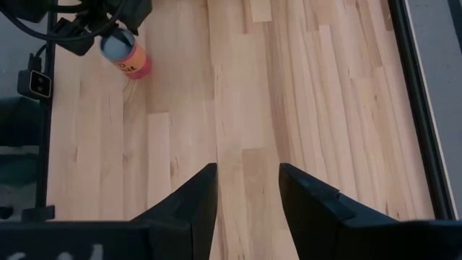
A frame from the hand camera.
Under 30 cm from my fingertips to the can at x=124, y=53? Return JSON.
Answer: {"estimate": false}
